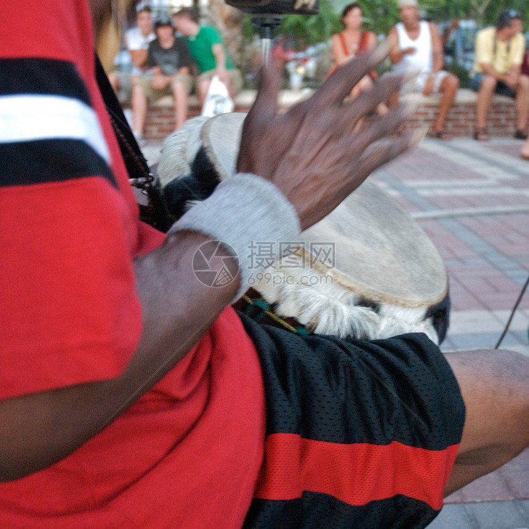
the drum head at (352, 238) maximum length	13 inches
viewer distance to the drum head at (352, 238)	34 inches
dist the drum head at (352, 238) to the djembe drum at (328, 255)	4 inches
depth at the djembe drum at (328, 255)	31 inches
